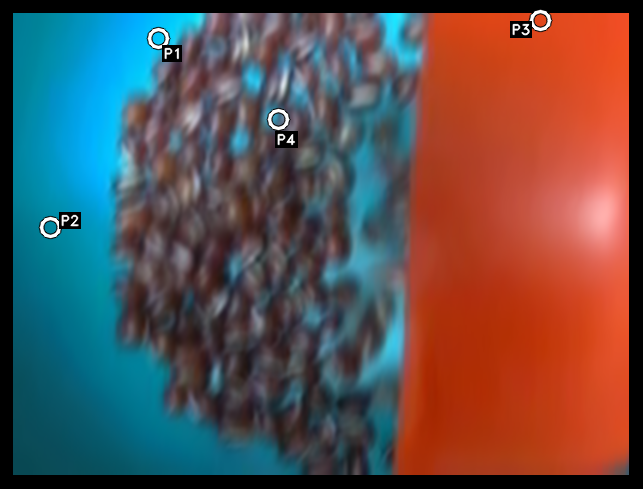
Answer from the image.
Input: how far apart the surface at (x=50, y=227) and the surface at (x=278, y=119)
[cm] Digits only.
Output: 5.0
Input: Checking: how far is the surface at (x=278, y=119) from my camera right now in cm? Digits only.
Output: 20.7
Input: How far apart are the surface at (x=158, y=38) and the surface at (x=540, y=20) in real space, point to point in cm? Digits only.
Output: 12.8
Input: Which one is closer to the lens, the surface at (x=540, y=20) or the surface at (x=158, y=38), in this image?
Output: surface at (x=540, y=20)
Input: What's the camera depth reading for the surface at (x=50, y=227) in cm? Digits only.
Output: 20.1
